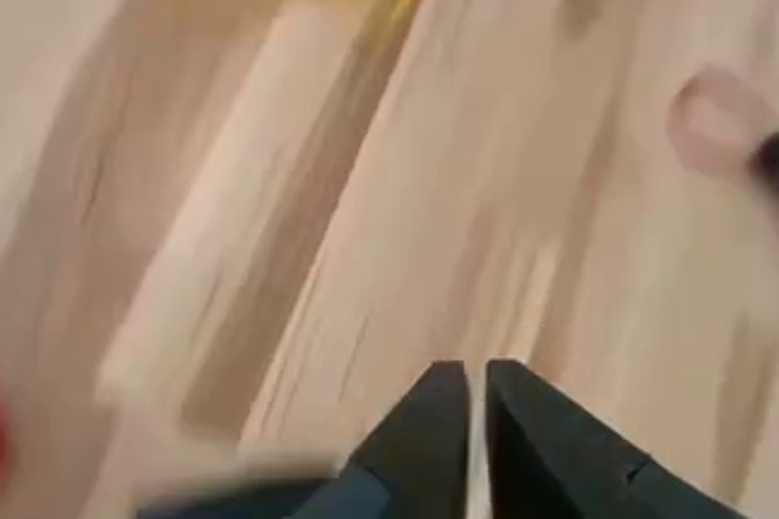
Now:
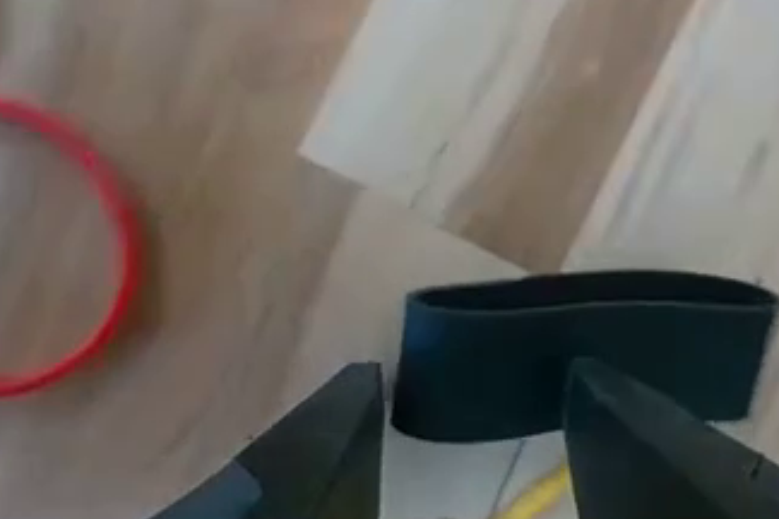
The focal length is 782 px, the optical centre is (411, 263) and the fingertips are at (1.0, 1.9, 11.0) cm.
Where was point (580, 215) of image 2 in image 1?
[246, 422]
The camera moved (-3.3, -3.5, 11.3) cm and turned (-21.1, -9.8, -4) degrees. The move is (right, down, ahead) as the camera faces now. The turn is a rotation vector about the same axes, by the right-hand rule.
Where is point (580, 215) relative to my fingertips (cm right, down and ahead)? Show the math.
Match in image 1: (246, 422)
Lens distortion: small
Without the rotation = (246, 422) rotated by (21.1, 9.8, 4) degrees = (384, 123)
Disparity in x = 384 - 580 = -196 px
Pixels from centre = 384 - 411 = -27 px
Depth = (focal length * move right - pixels from centre * move ahead) / disparity = (782 * (-3.3) - (-27) * 11.3) / (-196) = (-2580.6 - (-305.1)) / (-196) = -2275.5 / (-196) = 11.6 cm
Right of the camera = (x - centre x) * depth / focal length = (580 - 411) * 11.6 / 782 = 2.5 cm
Down from the camera = (y - centre y) * depth / focal length = (215 - 263) * 11.6 / 782 = -0.7 cm
Offset = (right, down, depth) - fingertips = (2.5, -0.7, 11.6) - (1.0, 1.9, 11.0) = (1.5, -2.6, 0.6) cm
If I closed now, would that point be between the fingertips? no
